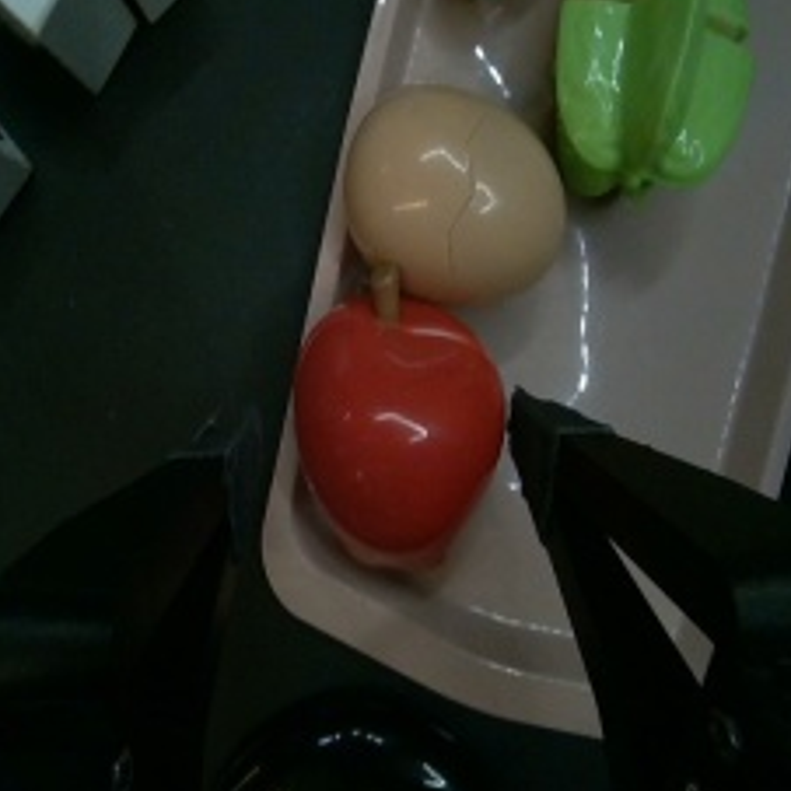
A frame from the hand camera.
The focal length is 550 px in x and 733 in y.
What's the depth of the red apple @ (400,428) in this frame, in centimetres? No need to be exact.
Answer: Roughly 13 cm
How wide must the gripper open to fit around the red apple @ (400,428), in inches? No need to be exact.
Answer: Roughly 2 in
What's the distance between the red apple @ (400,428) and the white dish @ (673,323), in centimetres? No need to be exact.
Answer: Roughly 11 cm
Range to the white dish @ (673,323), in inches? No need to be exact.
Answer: Roughly 7 in
